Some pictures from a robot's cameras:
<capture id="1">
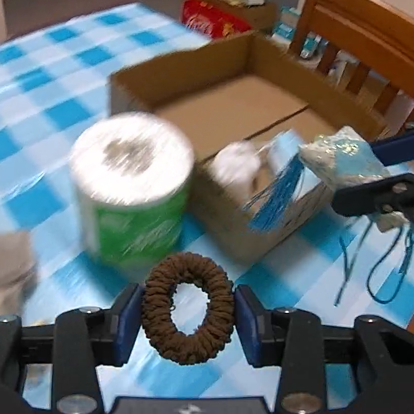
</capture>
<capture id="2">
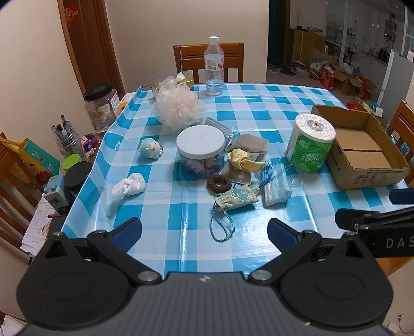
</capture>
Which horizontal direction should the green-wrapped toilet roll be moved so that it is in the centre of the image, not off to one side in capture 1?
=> Right.
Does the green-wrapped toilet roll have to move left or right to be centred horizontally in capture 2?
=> Left.
